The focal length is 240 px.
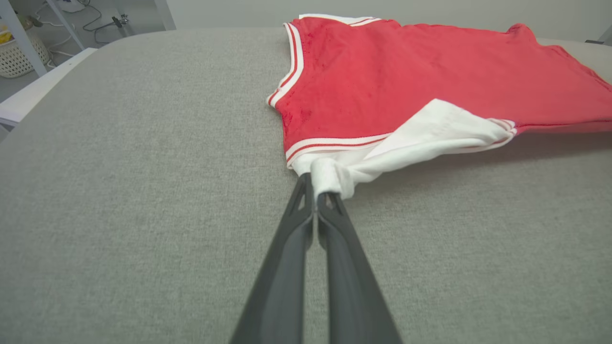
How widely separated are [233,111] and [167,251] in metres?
0.139

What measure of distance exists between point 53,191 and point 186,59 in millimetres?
204

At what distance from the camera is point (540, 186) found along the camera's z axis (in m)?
0.196

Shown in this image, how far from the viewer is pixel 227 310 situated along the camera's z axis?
14.4 centimetres

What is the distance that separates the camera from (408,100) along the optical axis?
0.250 meters

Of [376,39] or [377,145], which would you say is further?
[376,39]

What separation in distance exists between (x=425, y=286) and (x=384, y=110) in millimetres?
161

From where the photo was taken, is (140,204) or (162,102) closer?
(140,204)

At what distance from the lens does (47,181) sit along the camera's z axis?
0.188 meters

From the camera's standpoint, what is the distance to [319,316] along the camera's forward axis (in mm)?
144

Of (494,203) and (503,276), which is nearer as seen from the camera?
(503,276)

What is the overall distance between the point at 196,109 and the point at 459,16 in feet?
2.205

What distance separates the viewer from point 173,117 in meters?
0.232

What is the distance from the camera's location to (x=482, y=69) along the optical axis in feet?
0.982

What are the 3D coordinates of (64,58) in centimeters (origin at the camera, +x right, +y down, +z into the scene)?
(-111.0, -48.4, 100.3)

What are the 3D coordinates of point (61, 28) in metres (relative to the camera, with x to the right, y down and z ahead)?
(-1.298, -0.718, 1.144)

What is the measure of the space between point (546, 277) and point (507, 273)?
0.031 m

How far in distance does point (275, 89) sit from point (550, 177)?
27.7 centimetres

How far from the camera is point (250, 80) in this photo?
0.879 ft

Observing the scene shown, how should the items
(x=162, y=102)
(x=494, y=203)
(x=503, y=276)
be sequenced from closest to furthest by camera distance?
(x=503, y=276) → (x=494, y=203) → (x=162, y=102)

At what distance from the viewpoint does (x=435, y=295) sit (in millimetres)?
152

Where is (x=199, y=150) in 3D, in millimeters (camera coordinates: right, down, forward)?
(-95, -12, 207)

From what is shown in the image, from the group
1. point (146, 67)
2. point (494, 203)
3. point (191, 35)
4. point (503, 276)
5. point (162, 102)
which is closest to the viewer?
point (503, 276)
